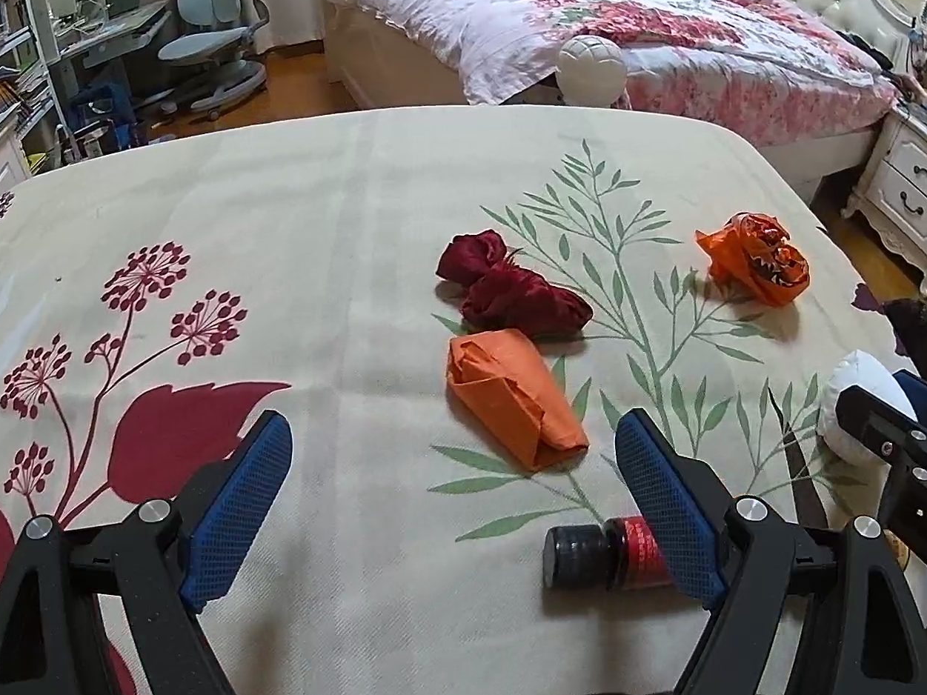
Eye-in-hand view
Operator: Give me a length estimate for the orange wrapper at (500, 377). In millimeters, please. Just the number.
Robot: 52
